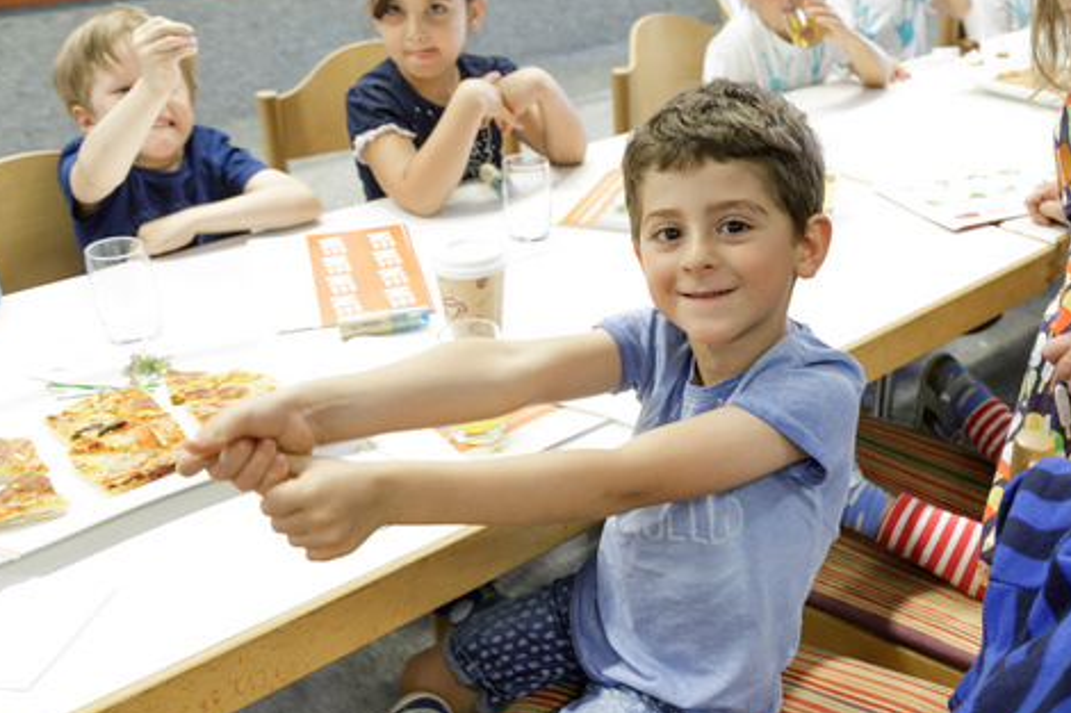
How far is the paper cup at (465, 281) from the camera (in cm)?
141.3
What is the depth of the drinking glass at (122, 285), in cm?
136.0
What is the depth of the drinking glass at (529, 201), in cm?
177.1
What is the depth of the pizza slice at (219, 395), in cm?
128.5
